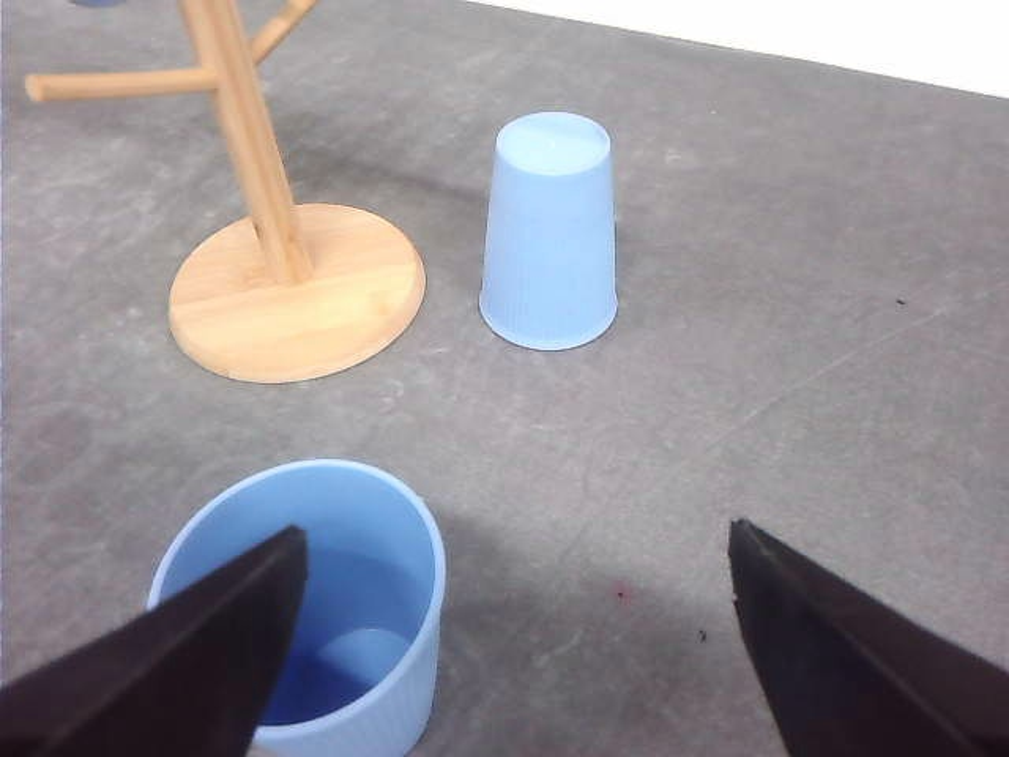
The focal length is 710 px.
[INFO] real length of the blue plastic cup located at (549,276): 4.9 inches
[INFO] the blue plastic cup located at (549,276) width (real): 2.6 inches
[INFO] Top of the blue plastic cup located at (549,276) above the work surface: 4.3 inches
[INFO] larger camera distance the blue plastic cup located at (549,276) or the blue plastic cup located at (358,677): the blue plastic cup located at (549,276)
